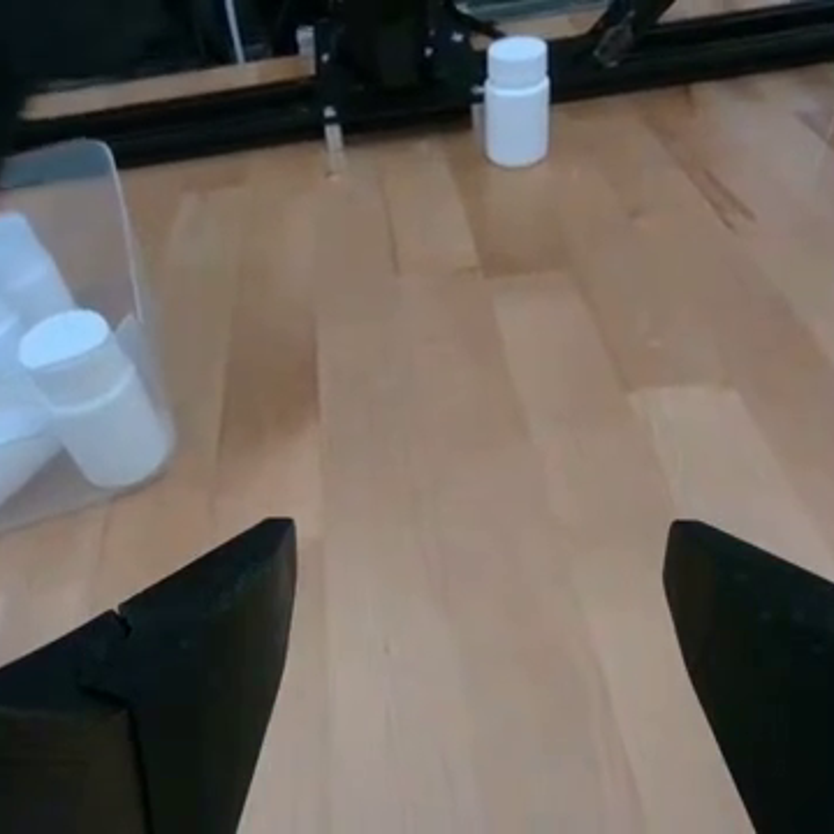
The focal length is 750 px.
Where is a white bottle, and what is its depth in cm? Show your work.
Position in the image: (517, 89)
Edge pixels: (485, 101), (547, 101)
Size in the image = 547 - 485 = 62 px
Physical size ≈ 3.8 cm
Depth = focal length × physical size / size in the image = 750 × 3.8 / 62 = 46.0 cm
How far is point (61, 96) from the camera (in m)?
0.667
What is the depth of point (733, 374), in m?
0.340
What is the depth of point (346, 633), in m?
0.270
